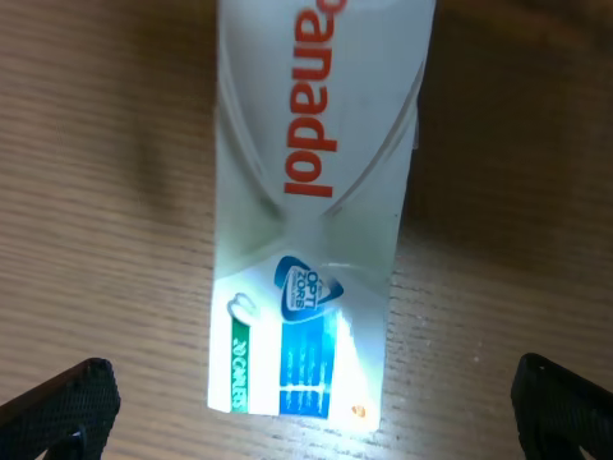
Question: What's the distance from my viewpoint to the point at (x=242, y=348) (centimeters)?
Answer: 11.3

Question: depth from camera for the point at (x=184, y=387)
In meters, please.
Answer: 0.156

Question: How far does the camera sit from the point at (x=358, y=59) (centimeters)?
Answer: 9.4

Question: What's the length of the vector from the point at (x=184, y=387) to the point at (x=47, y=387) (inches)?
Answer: 3.4

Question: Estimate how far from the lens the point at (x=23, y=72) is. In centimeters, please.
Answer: 12.9

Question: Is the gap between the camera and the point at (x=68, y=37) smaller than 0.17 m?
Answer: Yep.

